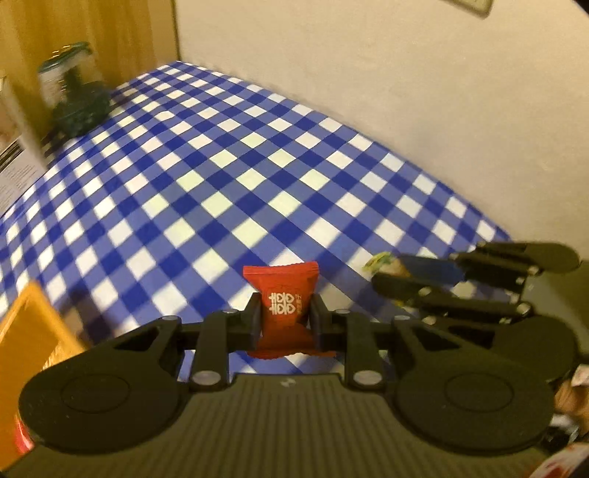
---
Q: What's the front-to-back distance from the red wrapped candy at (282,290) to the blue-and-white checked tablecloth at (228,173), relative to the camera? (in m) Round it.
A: 0.19
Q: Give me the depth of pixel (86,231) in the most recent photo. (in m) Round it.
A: 0.28
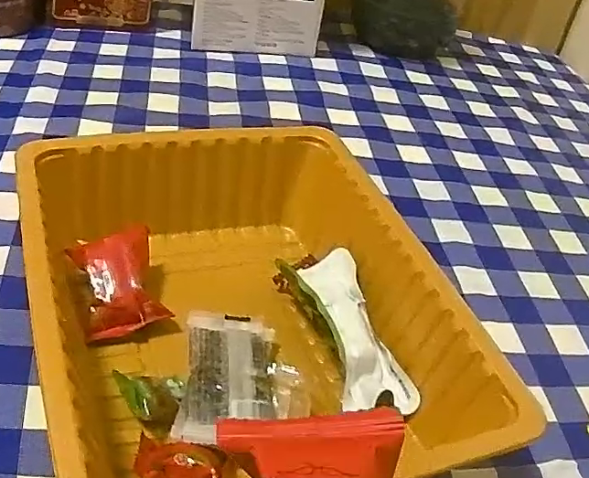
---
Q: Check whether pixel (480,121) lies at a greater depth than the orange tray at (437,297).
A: yes
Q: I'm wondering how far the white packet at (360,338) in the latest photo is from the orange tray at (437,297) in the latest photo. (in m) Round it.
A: 0.05
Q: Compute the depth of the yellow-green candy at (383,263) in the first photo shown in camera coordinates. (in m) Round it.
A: 0.20
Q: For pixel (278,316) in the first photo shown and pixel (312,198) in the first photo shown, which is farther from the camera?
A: pixel (312,198) in the first photo shown
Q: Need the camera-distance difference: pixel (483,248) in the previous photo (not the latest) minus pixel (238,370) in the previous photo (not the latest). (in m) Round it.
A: -0.05
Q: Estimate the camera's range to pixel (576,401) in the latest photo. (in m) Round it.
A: 0.40
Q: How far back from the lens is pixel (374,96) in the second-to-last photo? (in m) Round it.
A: 0.34
